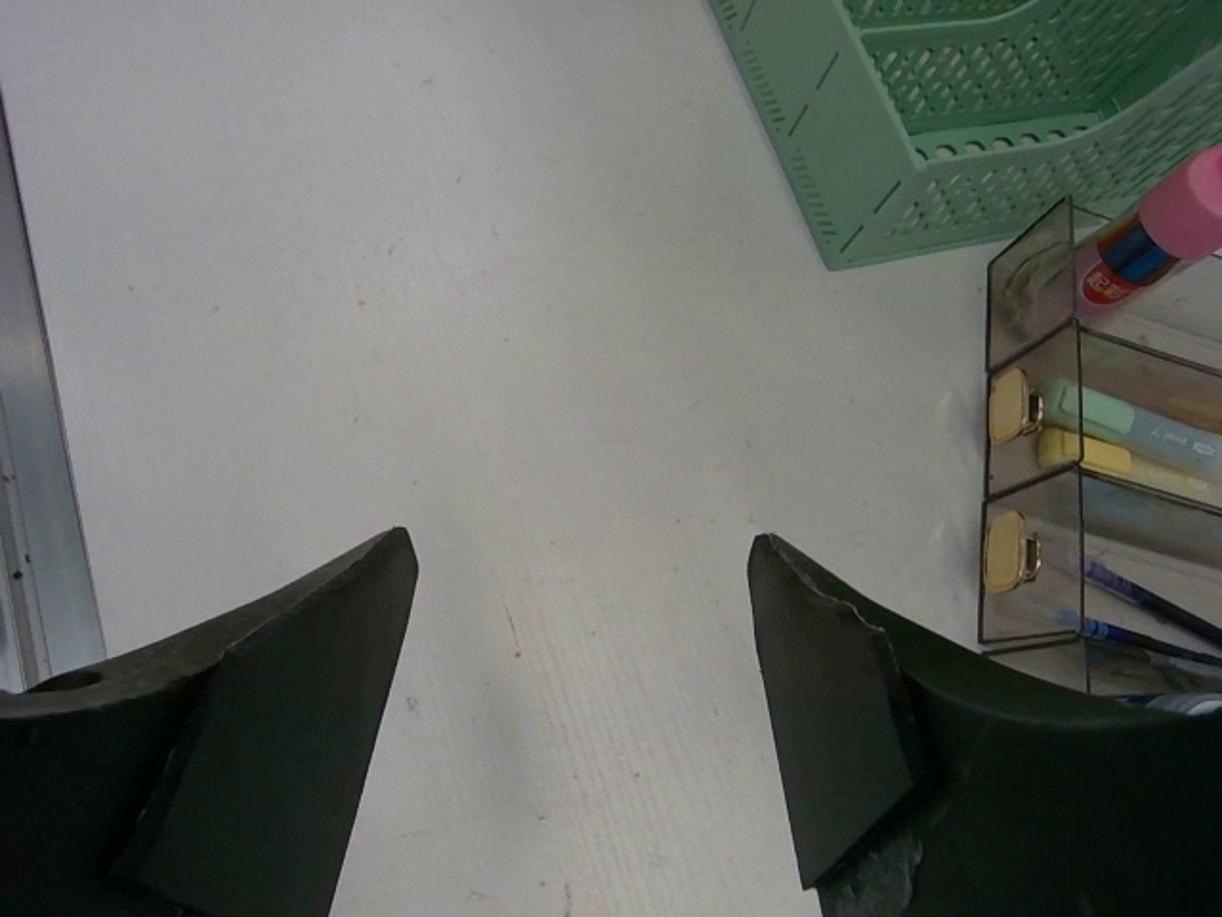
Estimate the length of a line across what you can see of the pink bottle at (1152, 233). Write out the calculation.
Actual size ≈ 3.5 cm
Endpoints: (1134, 210), (1178, 268)
Size in the image = √((1178 - 1134)² + (268 - 210)²) = 73 px
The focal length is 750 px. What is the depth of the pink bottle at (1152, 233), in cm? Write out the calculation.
Depth = focal length × actual size / size in the image = 750 × 3.5 / 73 = 36.0 cm
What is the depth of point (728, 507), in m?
0.368
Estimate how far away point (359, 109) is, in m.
0.397
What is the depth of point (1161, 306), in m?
0.453
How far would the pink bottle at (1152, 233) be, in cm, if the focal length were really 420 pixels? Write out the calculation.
Depth = focal length × actual size / size in the image = 420 × 3.5 / 73 = 20.1 cm
